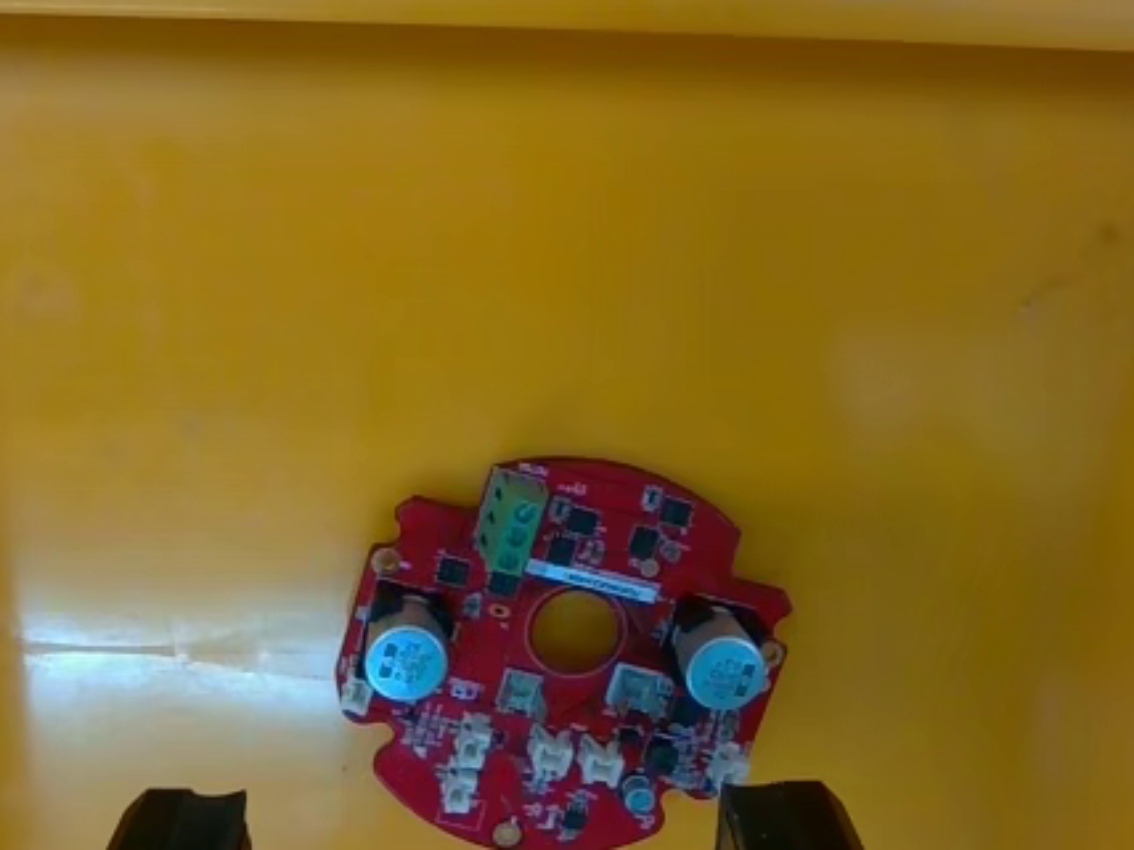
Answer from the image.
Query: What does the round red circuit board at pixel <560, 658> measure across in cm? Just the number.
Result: 9.1
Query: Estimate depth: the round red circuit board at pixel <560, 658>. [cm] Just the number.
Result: 22.2
